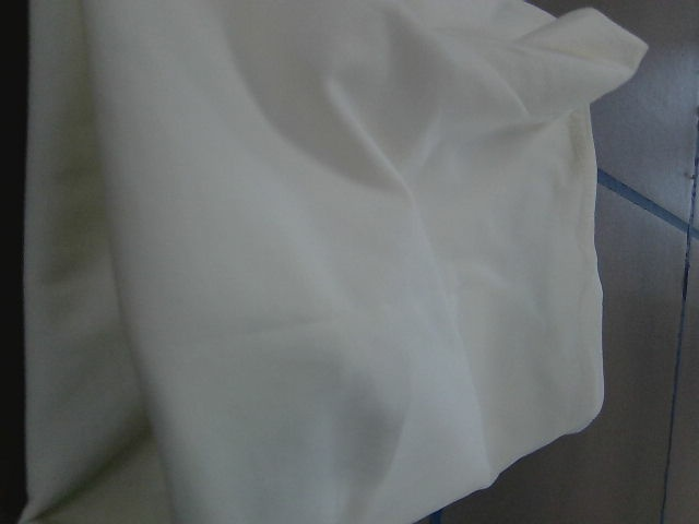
- range to the point at (643, 304): 18.6 inches.
- the point at (505, 231) distance to camera: 11.3 inches.
- the point at (629, 419) compared to the point at (89, 177), nearer: The point at (89, 177).
- the point at (478, 294) camera depth: 10.7 inches.
- the point at (489, 320) distance from viewpoint: 11.0 inches.
